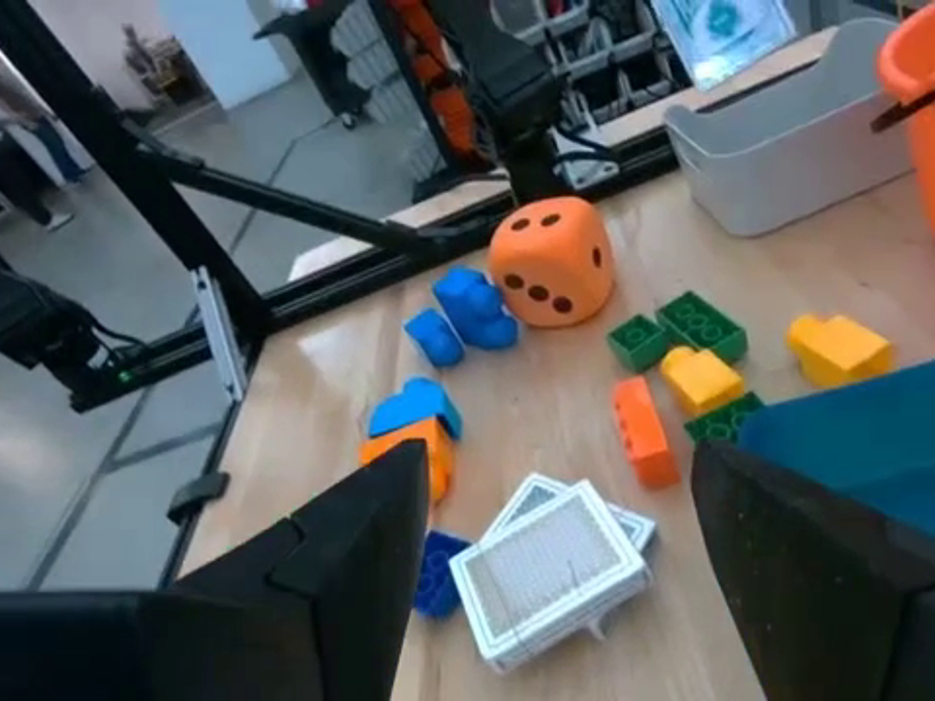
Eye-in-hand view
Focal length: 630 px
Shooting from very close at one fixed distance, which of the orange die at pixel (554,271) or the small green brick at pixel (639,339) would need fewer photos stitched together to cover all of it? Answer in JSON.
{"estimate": "the small green brick"}

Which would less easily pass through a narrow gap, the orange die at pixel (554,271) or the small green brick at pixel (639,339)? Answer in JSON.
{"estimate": "the orange die"}

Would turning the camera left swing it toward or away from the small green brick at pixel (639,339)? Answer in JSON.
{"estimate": "away from"}

